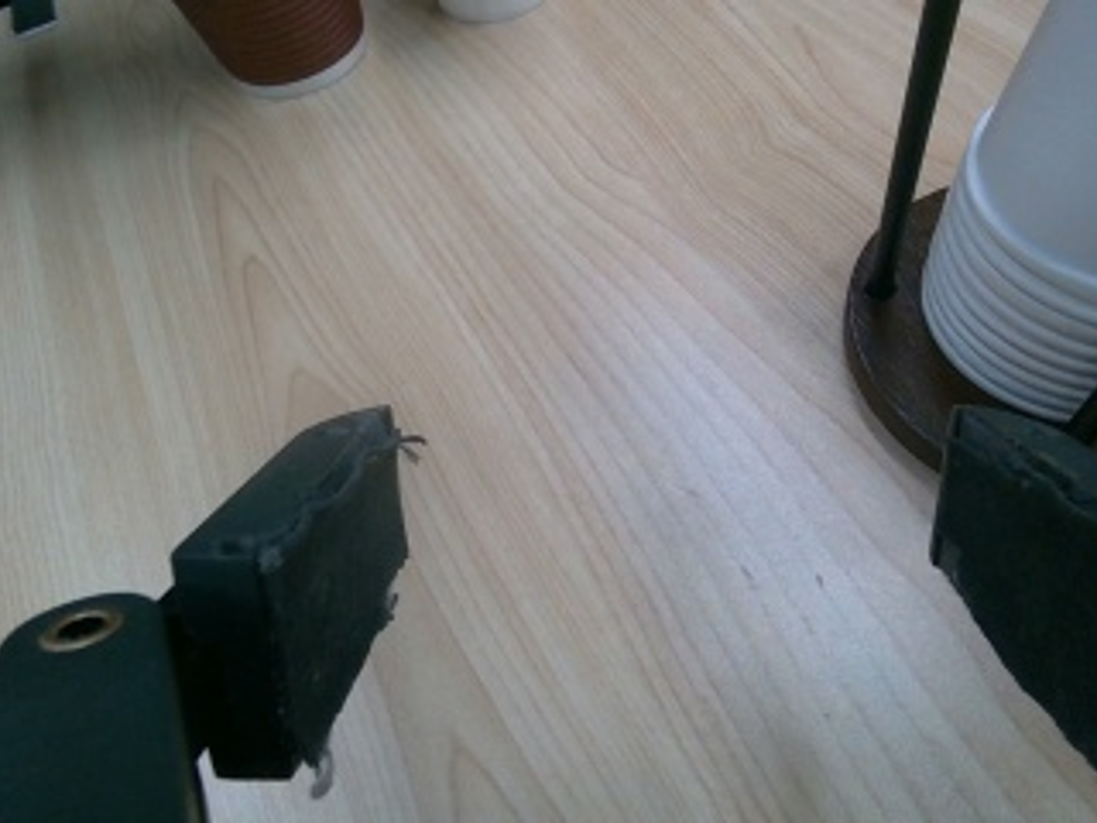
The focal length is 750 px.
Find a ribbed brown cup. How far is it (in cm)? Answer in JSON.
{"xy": [279, 42], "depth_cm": 29.5}
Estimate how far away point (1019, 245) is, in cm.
15.4
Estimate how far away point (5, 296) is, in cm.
27.3
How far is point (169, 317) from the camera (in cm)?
25.7
